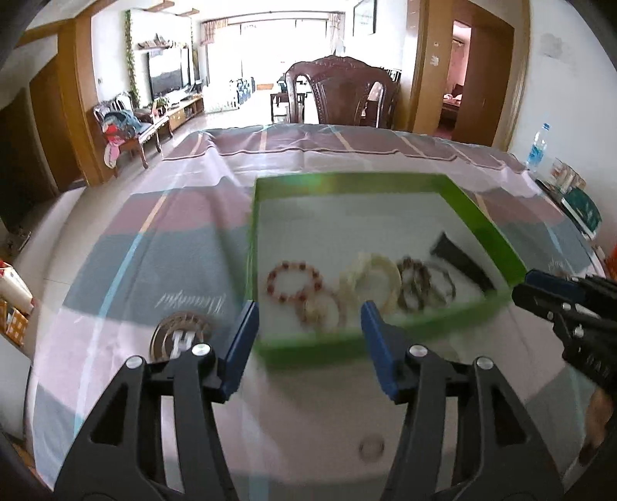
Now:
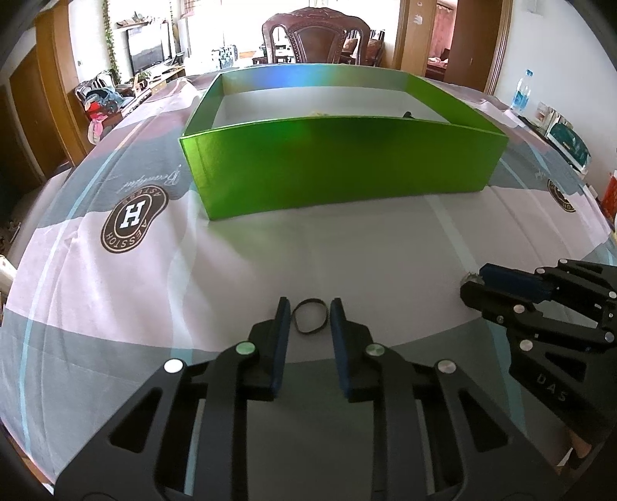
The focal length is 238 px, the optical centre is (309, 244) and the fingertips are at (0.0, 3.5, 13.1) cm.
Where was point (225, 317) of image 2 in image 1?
[294, 459]
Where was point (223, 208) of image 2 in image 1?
[278, 361]
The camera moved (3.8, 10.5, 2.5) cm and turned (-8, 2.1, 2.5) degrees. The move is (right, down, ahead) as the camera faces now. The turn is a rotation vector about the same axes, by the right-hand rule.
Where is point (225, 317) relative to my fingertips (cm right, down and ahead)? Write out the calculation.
Match in image 1: (294, 459)
Lens distortion: too large to triangulate
Depth by eye: about 12.7 cm
Right of the camera: about -4.9 cm
Down from the camera: about 4.3 cm
From the fingertips = (right, down, depth) - fingertips = (-4.9, 4.3, 12.7) - (0.0, 3.5, 13.1) = (-4.9, 0.8, -0.4) cm
If I closed now, would that point be between the fingertips? maybe
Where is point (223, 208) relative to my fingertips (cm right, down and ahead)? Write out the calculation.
Match in image 1: (278, 361)
Lens distortion: too large to triangulate
Depth by eye: about 16.3 cm
Right of the camera: about -6.2 cm
Down from the camera: about -2.6 cm
From the fingertips = (right, down, depth) - fingertips = (-6.2, -2.6, 16.3) - (0.0, 3.5, 13.1) = (-6.2, -6.1, 3.2) cm
If I closed now, would that point be between the fingertips? no
